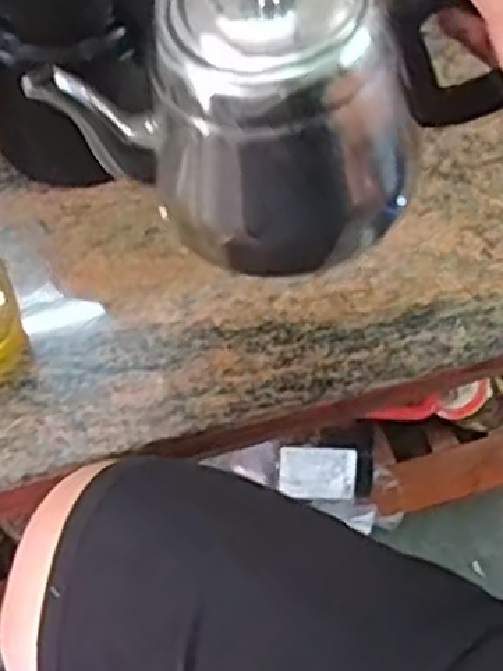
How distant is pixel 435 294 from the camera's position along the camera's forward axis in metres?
0.605

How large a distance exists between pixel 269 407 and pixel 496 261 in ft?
0.596

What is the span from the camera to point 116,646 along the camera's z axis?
44.3cm

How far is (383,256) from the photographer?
2.024ft

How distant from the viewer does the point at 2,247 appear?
605 millimetres

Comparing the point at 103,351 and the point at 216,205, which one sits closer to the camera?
the point at 216,205

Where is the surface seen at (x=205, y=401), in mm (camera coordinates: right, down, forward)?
(-28, 40, 558)

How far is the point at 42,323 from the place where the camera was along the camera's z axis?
0.577 meters

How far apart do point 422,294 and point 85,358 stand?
21.7 cm

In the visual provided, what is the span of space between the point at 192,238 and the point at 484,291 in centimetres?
23.5

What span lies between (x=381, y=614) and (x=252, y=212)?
20.5cm

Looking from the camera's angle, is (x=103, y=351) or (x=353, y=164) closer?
(x=353, y=164)

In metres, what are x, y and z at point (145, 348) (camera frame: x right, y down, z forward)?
(-0.066, 0.009, 0.571)

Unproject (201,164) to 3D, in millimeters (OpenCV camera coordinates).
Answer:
(-23, -75, 424)

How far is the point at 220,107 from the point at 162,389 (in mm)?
212

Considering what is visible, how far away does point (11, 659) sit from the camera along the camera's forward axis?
499mm

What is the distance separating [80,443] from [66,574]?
9.9 cm

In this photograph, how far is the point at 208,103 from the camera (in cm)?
39.4

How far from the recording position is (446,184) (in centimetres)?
64.0

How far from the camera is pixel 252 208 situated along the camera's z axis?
43.2 cm
